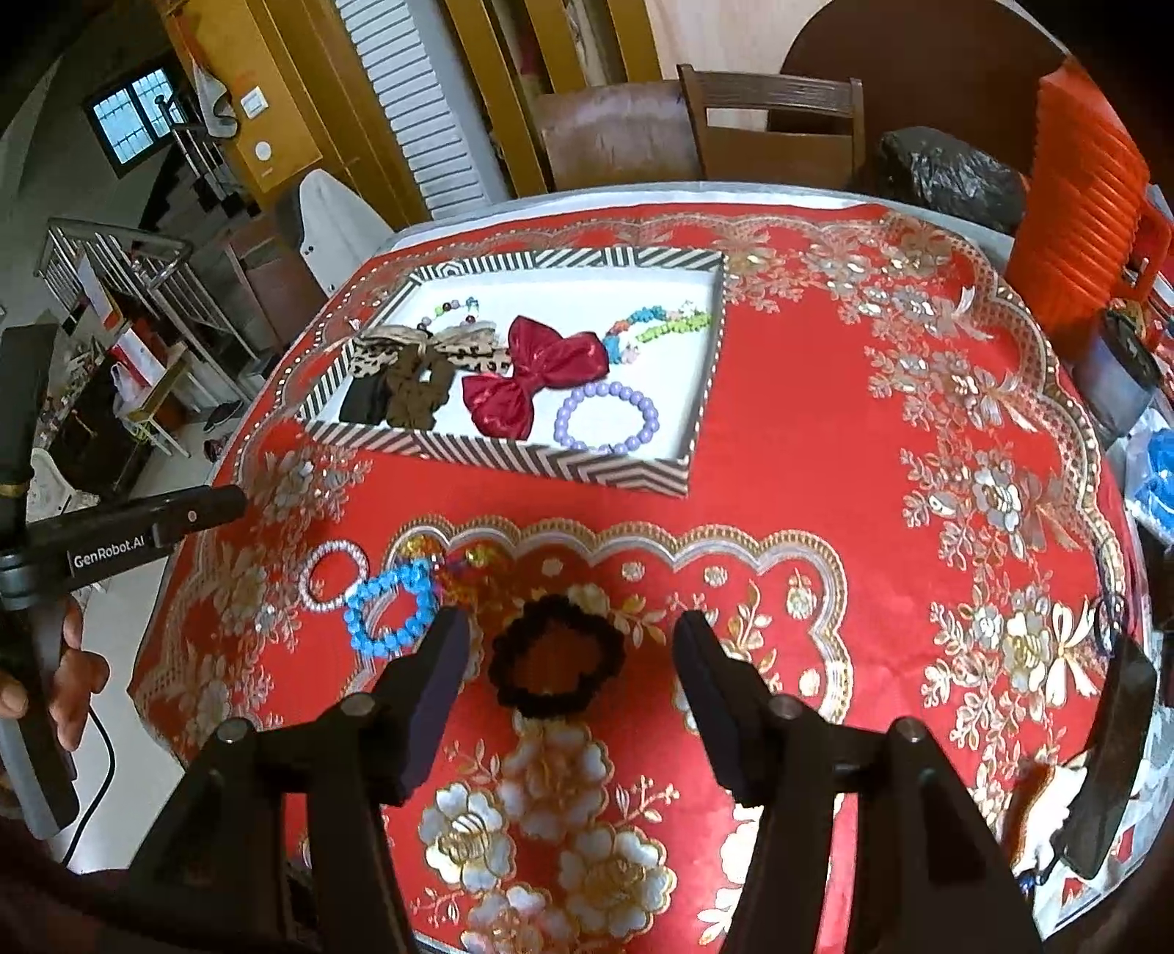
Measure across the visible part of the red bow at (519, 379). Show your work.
True span ≈ 9.9 cm
Endpoints: (472, 417), (577, 333)
Apparent span = sqrt((577 - 472)^2 + (417 - 333)^2) = 134 px
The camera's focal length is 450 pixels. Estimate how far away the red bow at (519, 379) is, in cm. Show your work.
Distance = focal length * true span / apparent span = 450 * 9.9 / 134 = 33.2 cm
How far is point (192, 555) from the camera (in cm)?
34.4
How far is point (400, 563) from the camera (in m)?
0.276
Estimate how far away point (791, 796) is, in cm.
5.3
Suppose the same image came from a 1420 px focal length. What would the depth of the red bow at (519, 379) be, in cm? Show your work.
Distance = focal length * true span / apparent span = 1420 * 9.9 / 134 = 104.9 cm
